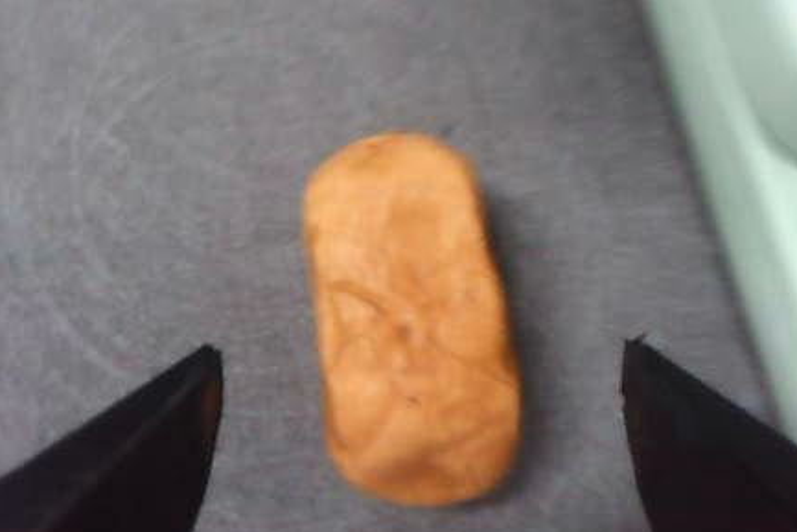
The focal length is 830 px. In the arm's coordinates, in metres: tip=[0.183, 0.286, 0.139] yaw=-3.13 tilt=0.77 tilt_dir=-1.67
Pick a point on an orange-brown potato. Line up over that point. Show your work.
Orange-brown potato: pixel (420, 381)
Where the gripper would land: (390, 422)
Error right in the image ~ 0.006 m
Error up in the image ~ 0.009 m
Image right, in the arm's axes = (cos(yaw), sin(yaw)) = (cos(-3.13), sin(-3.13)) = (-1.000, -0.012)
Image up, in the arm's axes = (-sin(yaw), cos(yaw)) = (0.012, -1.000)
Move = error right * image right + error up * image up = 0.006 * (-1.000, -0.012) + 0.009 * (0.012, -1.000) = (-0.006, -0.009) m
New position = tip + move = (0.183, 0.286) + (-0.006, -0.009) = (0.177, 0.277) m
Length of the move = sqrt((-0.006)**2 + (-0.009)**2) = 0.011 m
Lined up to begin with (within 0.02 m)? 0.011 < 0.02, so yes
